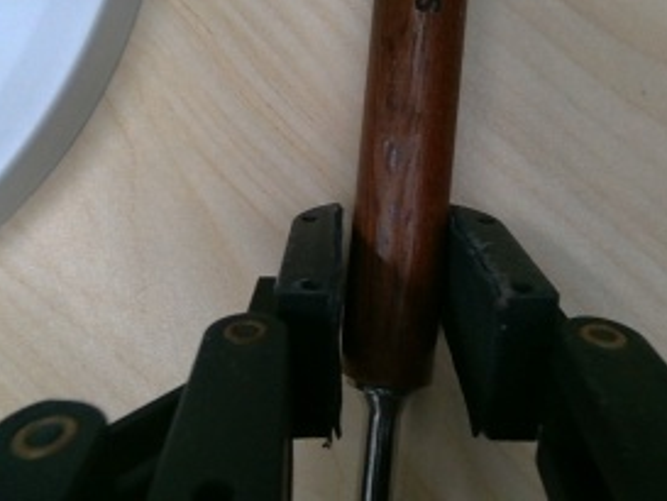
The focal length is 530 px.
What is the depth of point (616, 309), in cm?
11.3
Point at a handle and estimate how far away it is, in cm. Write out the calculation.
Pixel: (414, 98)
Endpoints: (361, 146), (451, 154)
Apparent span = sqrt((451 - 361)^2 + (154 - 146)^2) = 90 px
Physical span ≈ 1.4 cm
Depth = focal length * physical span / apparent span = 530 * 1.4 / 90 = 8.2 cm
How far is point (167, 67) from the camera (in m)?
0.117
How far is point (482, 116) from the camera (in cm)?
11.6
